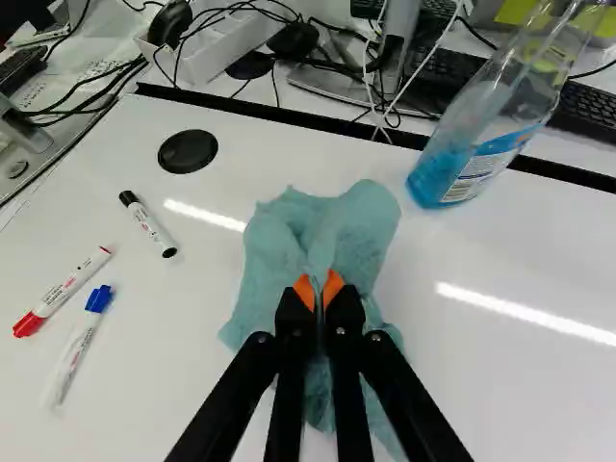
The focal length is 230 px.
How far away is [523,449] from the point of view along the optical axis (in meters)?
0.18

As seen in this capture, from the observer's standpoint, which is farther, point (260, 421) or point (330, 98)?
point (330, 98)

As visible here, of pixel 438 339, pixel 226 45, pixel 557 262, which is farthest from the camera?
pixel 226 45

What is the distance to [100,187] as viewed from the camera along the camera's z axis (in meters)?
0.31

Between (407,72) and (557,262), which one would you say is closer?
(557,262)

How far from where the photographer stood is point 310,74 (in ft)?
1.26

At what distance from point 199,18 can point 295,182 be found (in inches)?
14.03

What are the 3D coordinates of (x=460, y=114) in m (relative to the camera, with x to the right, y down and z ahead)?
(0.126, -0.110, 0.198)

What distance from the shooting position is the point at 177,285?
253mm

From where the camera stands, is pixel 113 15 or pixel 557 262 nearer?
pixel 557 262

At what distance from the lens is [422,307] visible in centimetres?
24.1

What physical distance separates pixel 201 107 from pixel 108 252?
26.4 cm

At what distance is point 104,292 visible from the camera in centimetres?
24.1

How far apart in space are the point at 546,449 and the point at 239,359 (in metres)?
0.27

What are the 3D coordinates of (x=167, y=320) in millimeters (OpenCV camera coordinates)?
(-154, 84, 237)

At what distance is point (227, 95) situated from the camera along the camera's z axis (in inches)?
14.96

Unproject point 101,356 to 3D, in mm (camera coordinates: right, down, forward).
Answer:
(-210, 115, 220)

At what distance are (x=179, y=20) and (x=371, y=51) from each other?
33.3 centimetres

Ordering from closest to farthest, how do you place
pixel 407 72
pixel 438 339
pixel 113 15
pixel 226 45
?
pixel 438 339 → pixel 407 72 → pixel 226 45 → pixel 113 15

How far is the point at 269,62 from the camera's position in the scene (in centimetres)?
40.9

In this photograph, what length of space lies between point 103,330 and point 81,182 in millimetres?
224

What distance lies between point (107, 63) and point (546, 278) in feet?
2.96

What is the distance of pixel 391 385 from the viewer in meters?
0.10
